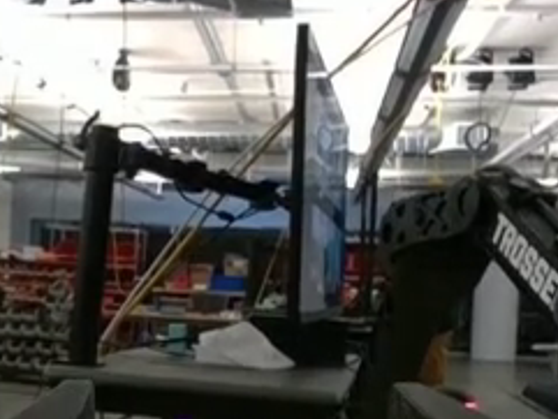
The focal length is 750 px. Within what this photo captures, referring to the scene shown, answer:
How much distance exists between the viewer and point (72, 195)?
16.543 ft

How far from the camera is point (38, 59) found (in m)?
4.787

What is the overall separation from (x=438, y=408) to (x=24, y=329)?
4.708 metres

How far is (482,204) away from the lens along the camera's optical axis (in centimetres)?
50.9

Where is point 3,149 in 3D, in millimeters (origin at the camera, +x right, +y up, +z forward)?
(-1910, 423, 5054)

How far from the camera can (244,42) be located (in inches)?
185.91

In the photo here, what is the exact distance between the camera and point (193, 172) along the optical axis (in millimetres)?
1173

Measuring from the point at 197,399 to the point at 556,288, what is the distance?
0.613 metres

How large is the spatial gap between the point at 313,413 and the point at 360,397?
18.8 centimetres

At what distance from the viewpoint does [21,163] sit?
508.9 cm

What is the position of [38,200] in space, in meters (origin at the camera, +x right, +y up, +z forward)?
(-1.652, 0.068, 5.007)

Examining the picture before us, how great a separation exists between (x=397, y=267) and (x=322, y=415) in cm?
30.0

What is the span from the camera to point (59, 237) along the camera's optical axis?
4994mm

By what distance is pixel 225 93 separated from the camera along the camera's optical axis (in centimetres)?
501.9

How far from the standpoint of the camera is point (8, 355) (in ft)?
14.629

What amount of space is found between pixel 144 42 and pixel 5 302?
6.031 feet

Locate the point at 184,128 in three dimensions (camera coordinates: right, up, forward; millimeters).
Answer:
(-657, 546, 5136)
